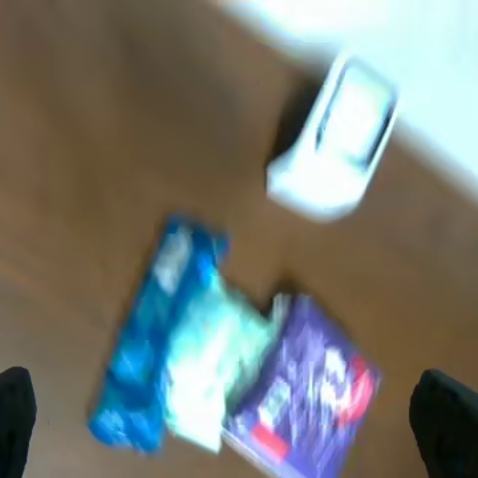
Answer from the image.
Suppose I rotate this shot 90° counterclockwise to make it portrait. Will the blue Oreo pack sit lower or higher in the frame than the green packet @ (x=225, y=336)?
Answer: lower
If the picture were mirrored horizontally, on which side of the blue Oreo pack would the green packet @ (x=225, y=336) show up, left or right?
Answer: left
